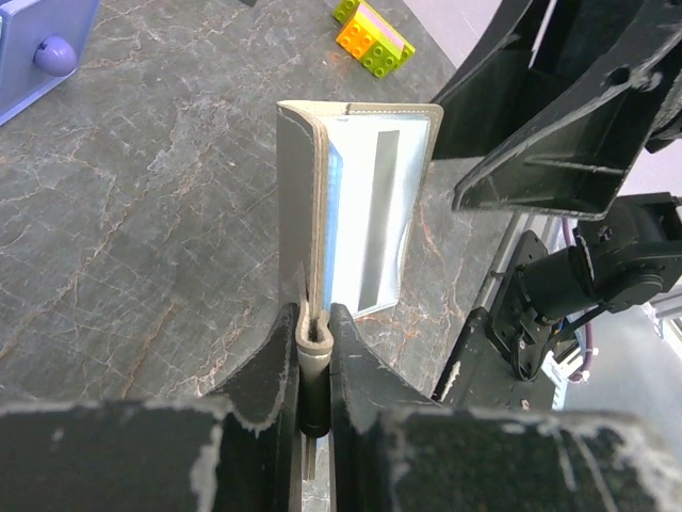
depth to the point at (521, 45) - 236 mm
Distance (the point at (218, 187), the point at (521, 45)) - 195 mm
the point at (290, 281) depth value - 139 mm
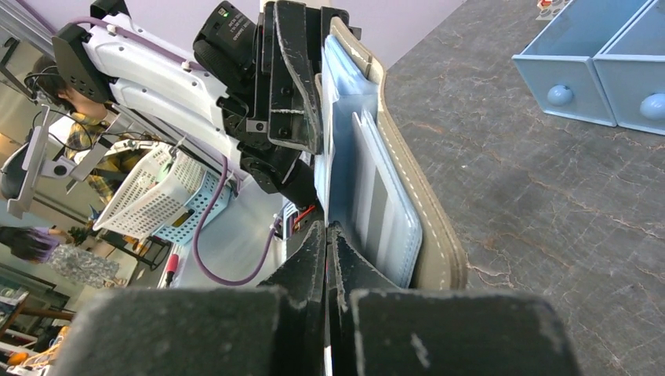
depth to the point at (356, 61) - 153 mm
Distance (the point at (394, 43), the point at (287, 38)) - 553 mm
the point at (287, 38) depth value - 230 mm
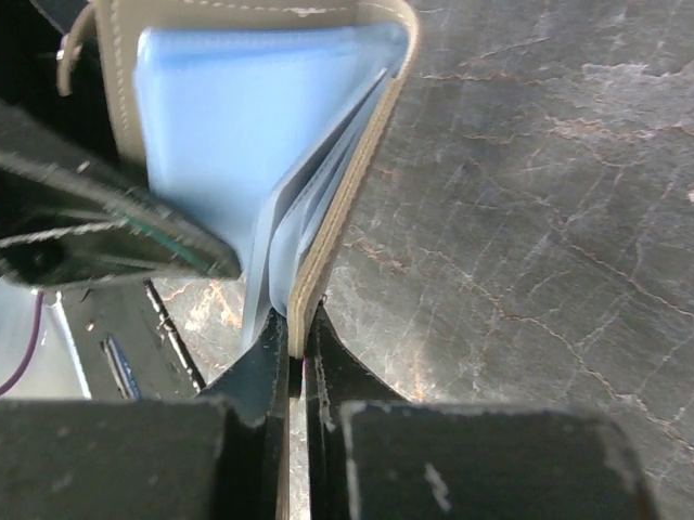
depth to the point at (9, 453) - 30 mm
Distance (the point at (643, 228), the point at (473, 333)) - 68 mm
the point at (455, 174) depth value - 207 mm
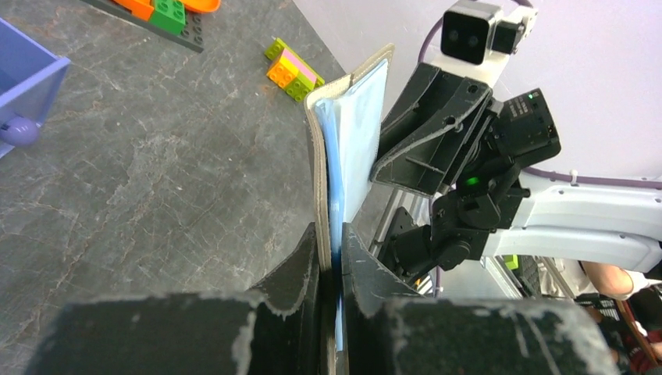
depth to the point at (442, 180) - 280 mm
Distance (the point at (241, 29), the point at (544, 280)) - 1123 mm
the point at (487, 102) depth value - 274 mm
